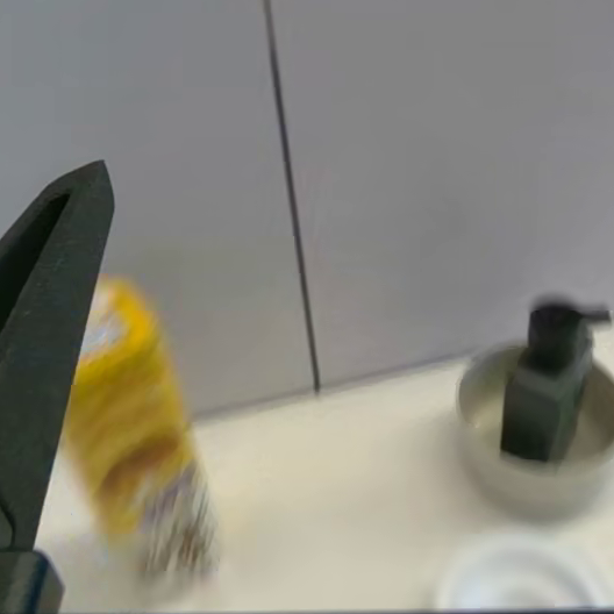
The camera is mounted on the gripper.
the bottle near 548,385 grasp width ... 4.7 cm.
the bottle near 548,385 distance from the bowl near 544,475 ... 6.8 cm.
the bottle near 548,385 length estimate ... 11.2 cm.
